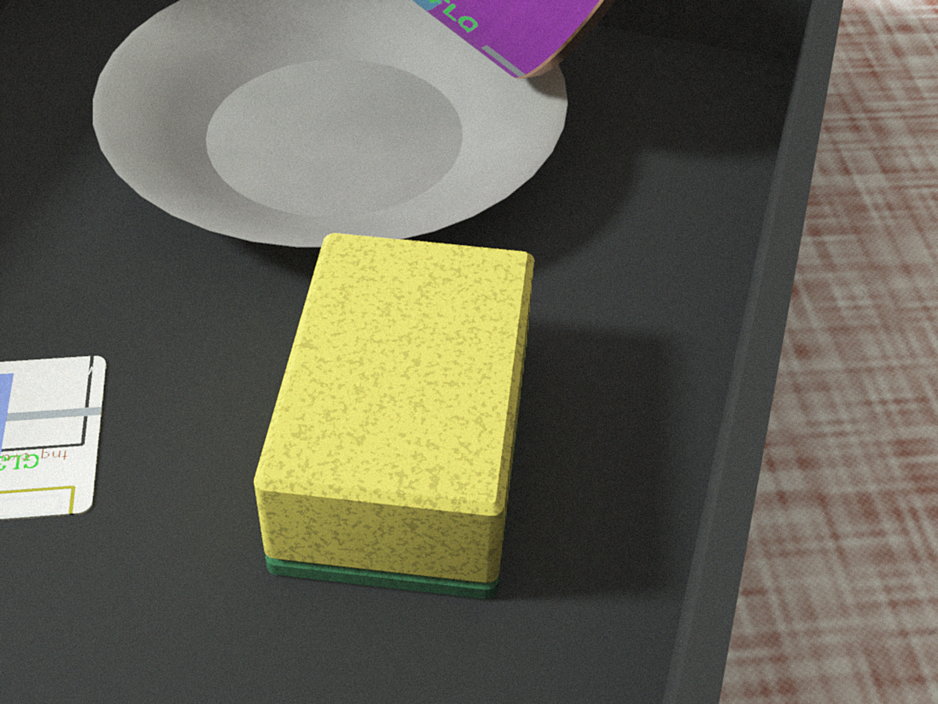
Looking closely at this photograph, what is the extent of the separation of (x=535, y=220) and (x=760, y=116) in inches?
3.84

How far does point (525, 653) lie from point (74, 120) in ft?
0.81

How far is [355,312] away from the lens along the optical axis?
32.9cm

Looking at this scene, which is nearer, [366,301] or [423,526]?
[423,526]

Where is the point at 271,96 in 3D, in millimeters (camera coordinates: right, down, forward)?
(-67, -87, 445)

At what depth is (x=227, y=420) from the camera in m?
0.35

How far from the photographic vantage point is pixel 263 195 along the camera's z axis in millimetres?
409

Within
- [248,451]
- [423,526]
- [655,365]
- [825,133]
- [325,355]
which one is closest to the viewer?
[423,526]

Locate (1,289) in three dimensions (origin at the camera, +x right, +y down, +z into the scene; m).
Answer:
(-0.137, -0.018, 0.383)

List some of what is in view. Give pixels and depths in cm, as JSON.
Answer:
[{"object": "plate", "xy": [319, 119], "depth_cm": 43.7}]

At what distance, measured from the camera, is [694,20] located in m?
0.47

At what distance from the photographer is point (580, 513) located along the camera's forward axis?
33.4cm

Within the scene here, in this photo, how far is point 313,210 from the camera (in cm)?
40.5

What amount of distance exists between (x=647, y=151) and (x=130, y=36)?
6.96 inches

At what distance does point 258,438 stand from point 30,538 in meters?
0.06

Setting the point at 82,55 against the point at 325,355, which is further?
the point at 82,55

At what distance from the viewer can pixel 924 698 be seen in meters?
0.30

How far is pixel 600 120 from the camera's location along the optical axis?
0.45 meters
